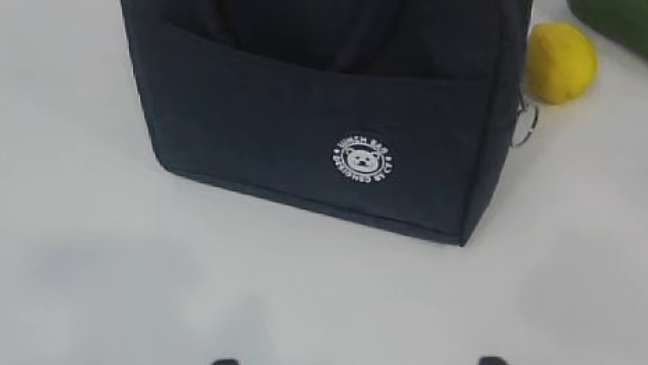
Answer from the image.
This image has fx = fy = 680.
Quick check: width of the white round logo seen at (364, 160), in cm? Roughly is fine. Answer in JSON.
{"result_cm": 4}

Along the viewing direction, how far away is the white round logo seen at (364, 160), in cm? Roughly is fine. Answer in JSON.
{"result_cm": 39}

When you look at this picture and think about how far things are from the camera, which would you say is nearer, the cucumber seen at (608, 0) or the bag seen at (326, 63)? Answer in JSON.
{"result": "bag"}

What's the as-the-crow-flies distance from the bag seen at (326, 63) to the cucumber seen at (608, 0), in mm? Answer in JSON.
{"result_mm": 291}

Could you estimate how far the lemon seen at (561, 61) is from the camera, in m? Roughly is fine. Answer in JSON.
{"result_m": 0.49}

